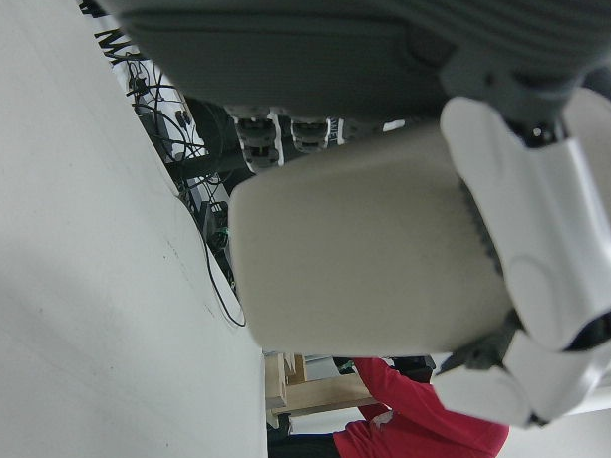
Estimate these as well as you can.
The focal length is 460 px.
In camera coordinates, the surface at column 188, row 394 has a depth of 64 cm.
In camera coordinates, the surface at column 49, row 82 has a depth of 43 cm.
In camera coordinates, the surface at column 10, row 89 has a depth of 37 cm.
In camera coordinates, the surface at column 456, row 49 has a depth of 7 cm.
